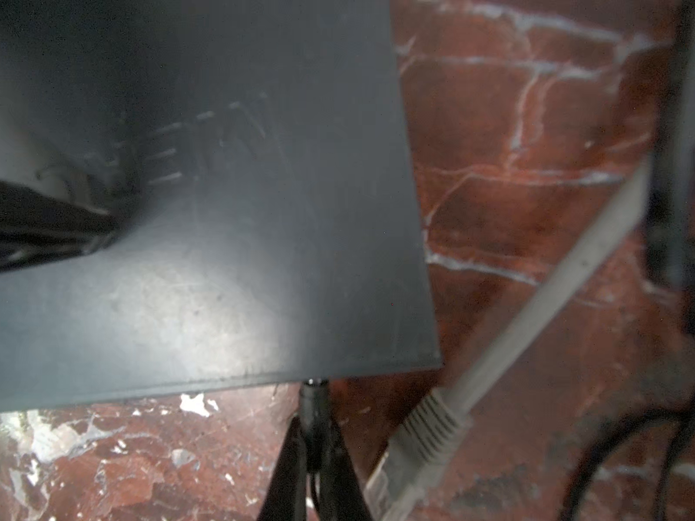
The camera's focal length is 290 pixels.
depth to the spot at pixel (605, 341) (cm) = 8.6
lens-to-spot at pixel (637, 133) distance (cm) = 7.7
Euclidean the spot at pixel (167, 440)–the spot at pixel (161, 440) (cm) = 0.3
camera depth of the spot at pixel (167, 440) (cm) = 10.2
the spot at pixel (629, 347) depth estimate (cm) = 8.6
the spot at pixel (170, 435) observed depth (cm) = 10.2
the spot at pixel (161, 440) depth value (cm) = 10.2
